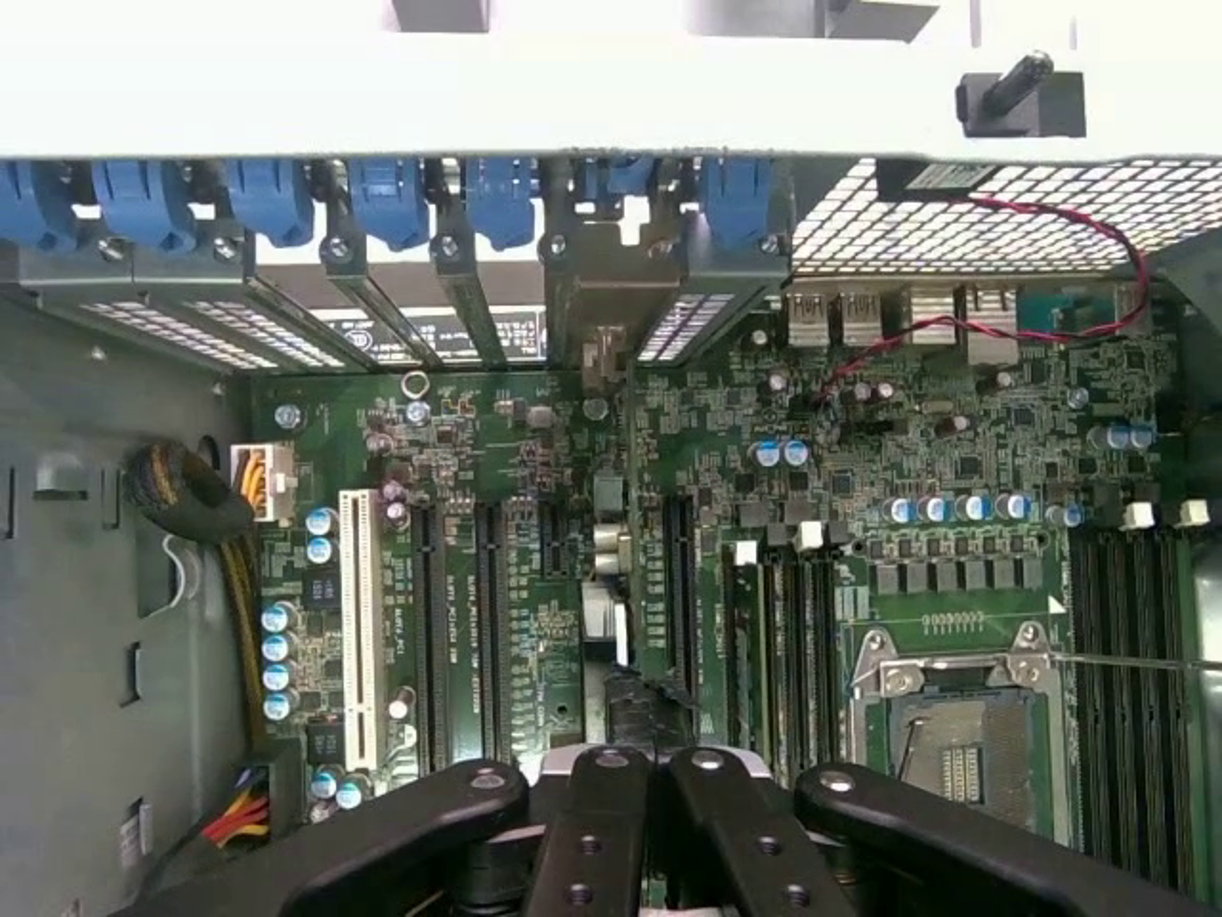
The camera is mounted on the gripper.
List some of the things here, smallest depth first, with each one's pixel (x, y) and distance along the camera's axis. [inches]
1. blue plastic clip: [146, 203], 4.9 in
2. blue plastic clip: [272, 197], 5.0 in
3. blue plastic clip: [388, 201], 5.0 in
4. blue plastic clip: [497, 190], 5.0 in
5. blue plastic clip: [734, 191], 5.1 in
6. white PCI slot: [365, 726], 9.1 in
7. blue capacitor: [277, 618], 9.2 in
8. blue capacitor: [319, 551], 9.3 in
9. black memory slot: [430, 612], 9.6 in
10. blue capacitor: [766, 453], 9.7 in
11. black memory slot: [491, 533], 9.7 in
12. blue capacitor: [797, 453], 9.7 in
13. black memory slot: [678, 512], 9.8 in
14. blue capacitor: [896, 511], 9.9 in
15. blue capacitor: [930, 509], 9.9 in
16. green motherboard: [873, 570], 10.0 in
17. blue capacitor: [1142, 436], 10.2 in
18. black memory slot: [1133, 726], 10.2 in

